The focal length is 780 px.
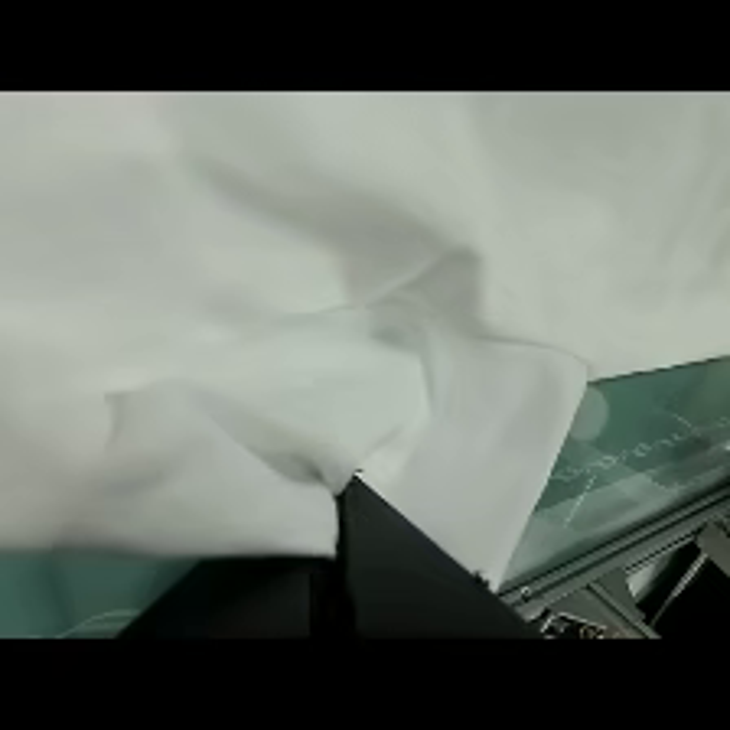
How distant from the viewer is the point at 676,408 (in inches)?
14.99

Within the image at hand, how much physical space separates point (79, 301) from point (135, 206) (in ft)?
0.067

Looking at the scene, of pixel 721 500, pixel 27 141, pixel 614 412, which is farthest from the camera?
pixel 721 500

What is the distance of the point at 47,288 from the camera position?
0.141 metres

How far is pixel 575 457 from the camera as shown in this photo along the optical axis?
334 mm

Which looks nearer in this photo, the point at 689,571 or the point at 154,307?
the point at 154,307

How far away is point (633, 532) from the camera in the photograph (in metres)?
0.452

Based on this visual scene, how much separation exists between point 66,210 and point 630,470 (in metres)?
0.327

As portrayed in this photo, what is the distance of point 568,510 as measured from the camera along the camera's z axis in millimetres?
364

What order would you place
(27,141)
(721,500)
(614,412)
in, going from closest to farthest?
(27,141), (614,412), (721,500)

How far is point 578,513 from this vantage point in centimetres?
37.5

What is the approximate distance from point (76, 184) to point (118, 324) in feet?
0.096

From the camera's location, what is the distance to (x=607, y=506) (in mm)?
397

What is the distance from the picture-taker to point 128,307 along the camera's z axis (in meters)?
0.152

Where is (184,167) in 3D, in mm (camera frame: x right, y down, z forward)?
(-29, -39, 146)

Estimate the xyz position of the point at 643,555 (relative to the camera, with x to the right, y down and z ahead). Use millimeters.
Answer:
(189, 111, 488)

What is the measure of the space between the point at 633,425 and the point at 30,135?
0.302m

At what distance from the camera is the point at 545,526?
1.173ft

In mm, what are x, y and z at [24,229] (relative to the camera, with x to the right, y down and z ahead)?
(-54, -25, 133)

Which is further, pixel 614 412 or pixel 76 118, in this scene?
pixel 614 412

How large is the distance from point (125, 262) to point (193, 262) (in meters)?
0.014

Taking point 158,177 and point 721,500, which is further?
point 721,500
